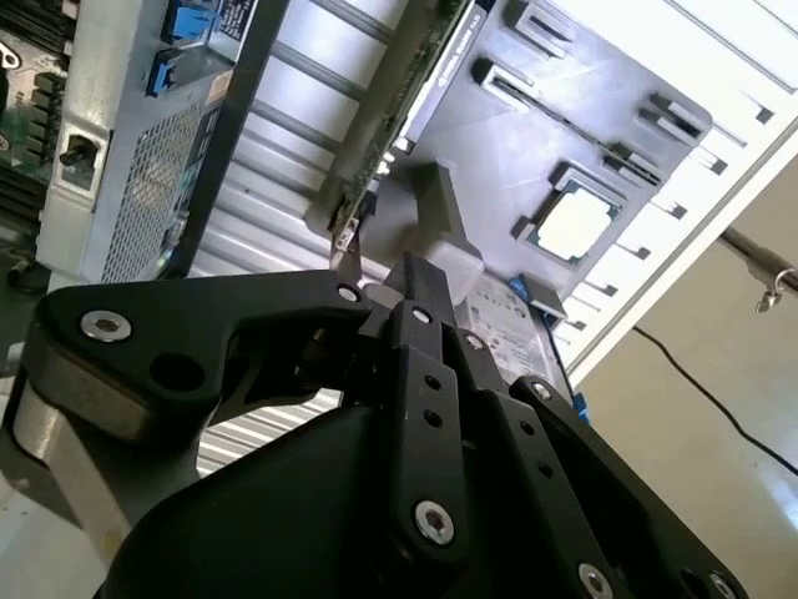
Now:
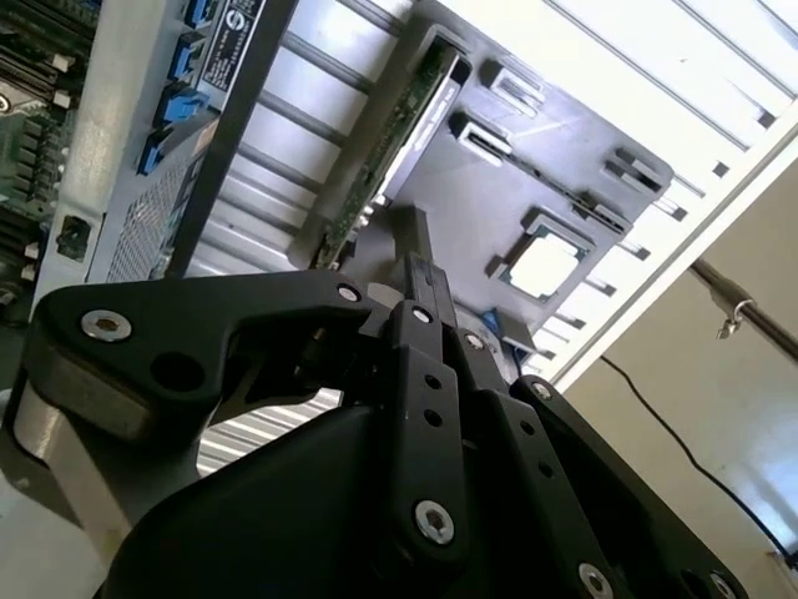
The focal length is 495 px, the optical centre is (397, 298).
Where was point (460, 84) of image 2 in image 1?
[486, 10]
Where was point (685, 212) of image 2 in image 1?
[724, 165]
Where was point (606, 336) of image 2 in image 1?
[639, 305]
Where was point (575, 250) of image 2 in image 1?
[607, 206]
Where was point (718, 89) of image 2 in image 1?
[762, 24]
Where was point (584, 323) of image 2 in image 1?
[615, 290]
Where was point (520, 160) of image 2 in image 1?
[548, 108]
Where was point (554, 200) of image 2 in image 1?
[583, 153]
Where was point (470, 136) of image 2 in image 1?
[495, 81]
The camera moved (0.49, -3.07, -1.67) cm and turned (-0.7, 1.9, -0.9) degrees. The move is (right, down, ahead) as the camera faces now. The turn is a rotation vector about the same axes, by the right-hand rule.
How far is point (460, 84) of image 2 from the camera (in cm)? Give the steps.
Same point in image 1: (486, 10)
Lens distortion: small
Corrected for the turn = (486, 10) rotated by (0.7, -1.9, 0.9) degrees = (474, 5)
Disparity in y = 5 − 84 = -79 px
Pixels from centre = 5 − 298 = -293 px
Depth = (focal length × move down − pixels from centre × move ahead) ÷ disparity = (495 × (-3.07) − (-293) × (-1.67)) ÷ (-79) = (-1519.65 − 489.31) ÷ (-79) = -2008.96 ÷ (-79) = 25.4 cm
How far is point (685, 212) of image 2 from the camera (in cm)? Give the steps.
Same point in image 1: (724, 165)
Lens distortion: small
Corrected for the turn = (724, 165) rotated by (0.7, -1.9, 0.9) degrees = (704, 166)
Disparity in y = 166 − 212 = -46 px
Pixels from centre = 166 − 298 = -132 px
Depth = (focal length × move down − pixels from centre × move ahead) ÷ disparity = (495 × (-3.07) − (-132) × (-1.67)) ÷ (-46) = (-1519.65 − 220.44) ÷ (-46) = -1740.09 ÷ (-46) = 37.8 cm
